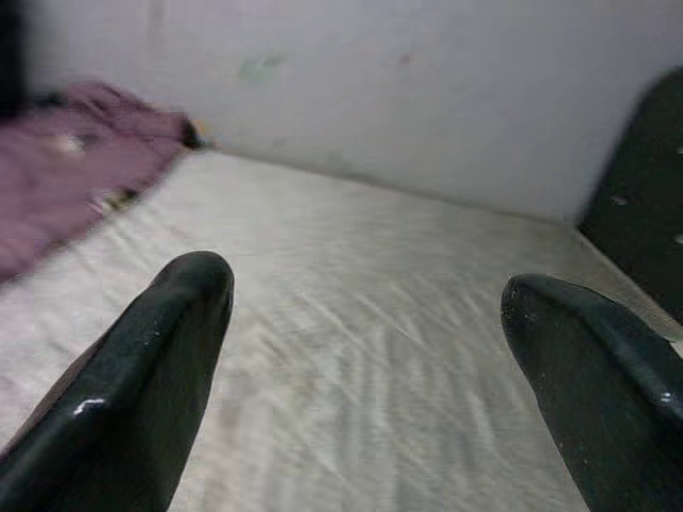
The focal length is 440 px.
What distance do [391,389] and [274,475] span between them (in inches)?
8.32

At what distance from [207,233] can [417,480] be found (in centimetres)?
62.6

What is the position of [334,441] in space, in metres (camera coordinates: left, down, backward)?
(0.013, 0.226, -0.527)

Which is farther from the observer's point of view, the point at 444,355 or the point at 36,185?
the point at 36,185

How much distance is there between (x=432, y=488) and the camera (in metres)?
0.499

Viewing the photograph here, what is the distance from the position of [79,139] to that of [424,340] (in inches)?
38.97

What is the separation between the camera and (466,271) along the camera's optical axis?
0.993 m

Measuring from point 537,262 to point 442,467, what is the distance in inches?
29.30

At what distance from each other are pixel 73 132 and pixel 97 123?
3.76 inches

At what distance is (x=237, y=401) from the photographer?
0.549 m

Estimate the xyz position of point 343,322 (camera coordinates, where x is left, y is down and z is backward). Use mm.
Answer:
(3, 114, -735)

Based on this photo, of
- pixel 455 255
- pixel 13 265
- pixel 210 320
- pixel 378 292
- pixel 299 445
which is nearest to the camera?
pixel 210 320

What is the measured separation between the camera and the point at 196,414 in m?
0.084

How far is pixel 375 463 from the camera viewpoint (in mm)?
511

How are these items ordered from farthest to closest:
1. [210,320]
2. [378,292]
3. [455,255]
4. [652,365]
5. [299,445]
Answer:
1. [455,255]
2. [378,292]
3. [299,445]
4. [210,320]
5. [652,365]

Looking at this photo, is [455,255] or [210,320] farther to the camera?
[455,255]

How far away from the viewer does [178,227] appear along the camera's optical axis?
90.3 cm

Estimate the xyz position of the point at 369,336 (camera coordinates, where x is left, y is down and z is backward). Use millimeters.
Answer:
(-41, 135, -718)

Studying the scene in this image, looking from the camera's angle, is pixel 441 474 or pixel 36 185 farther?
pixel 36 185

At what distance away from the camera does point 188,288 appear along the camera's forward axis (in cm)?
8.0

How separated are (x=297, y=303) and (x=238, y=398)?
230 mm

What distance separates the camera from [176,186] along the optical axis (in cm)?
107.1

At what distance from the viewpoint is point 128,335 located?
6.7cm
